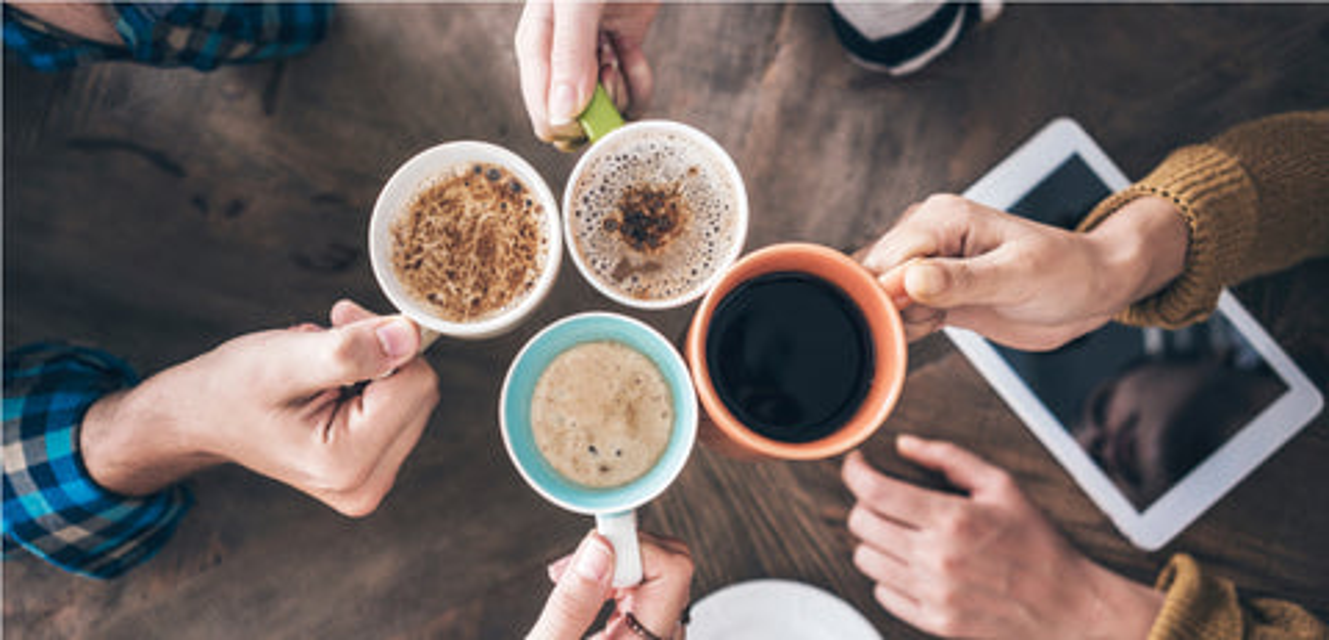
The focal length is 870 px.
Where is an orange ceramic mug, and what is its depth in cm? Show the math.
Pixel: (873, 342)
Opposite edges: (699, 433), (881, 289)
Size in the image = √((881 − 699)² + (433 − 289)²) = 232 px
Actual size ≈ 9.5 cm
Distance = focal length × actual size ÷ size in the image = 870 × 9.5 ÷ 232 = 35.6 cm
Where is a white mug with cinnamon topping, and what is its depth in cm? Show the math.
Pixel: (466, 239)
Opposite edges: (455, 336), (477, 142)
Size in the image = √((477 − 455)² + (336 − 142)²) = 195 px
Actual size ≈ 8.6 cm
Distance = focal length × actual size ÷ size in the image = 870 × 8.6 ÷ 195 = 38.4 cm
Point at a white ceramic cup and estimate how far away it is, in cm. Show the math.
Pixel: (422, 181)
Opposite edges: (438, 145), (483, 336)
Size in the image = √((483 − 438)² + (336 − 145)²) = 196 px
Actual size ≈ 8.6 cm
Distance = focal length × actual size ÷ size in the image = 870 × 8.6 ÷ 196 = 38.2 cm
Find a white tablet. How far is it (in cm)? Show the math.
Pixel: (1131, 375)
Opposite edges: (1003, 164), (1219, 497)
Size in the image = √((1219 − 1003)² + (497 − 164)²) = 397 px
Actual size ≈ 21.8 cm
Distance = focal length × actual size ÷ size in the image = 870 × 21.8 ÷ 397 = 47.8 cm
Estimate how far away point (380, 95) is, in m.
0.474
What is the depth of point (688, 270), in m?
0.392
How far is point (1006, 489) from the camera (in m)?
0.467
